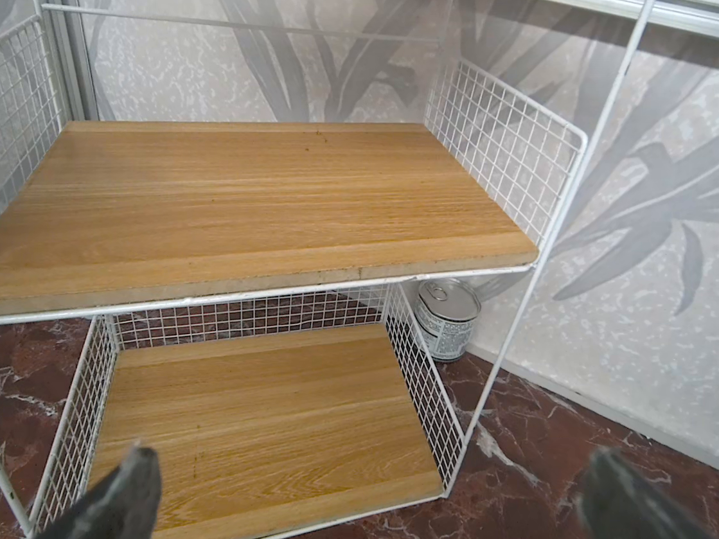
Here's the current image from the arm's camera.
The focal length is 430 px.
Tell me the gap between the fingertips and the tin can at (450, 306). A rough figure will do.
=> 42 centimetres
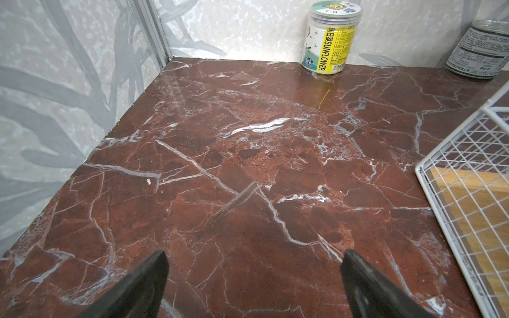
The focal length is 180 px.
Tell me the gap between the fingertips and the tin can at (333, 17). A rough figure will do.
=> 33 centimetres
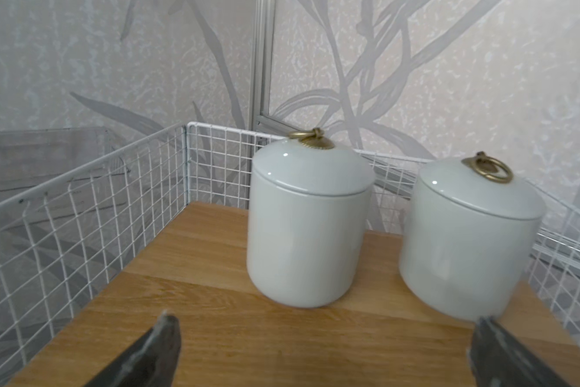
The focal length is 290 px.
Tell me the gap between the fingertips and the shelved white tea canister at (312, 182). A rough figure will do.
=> 8 centimetres
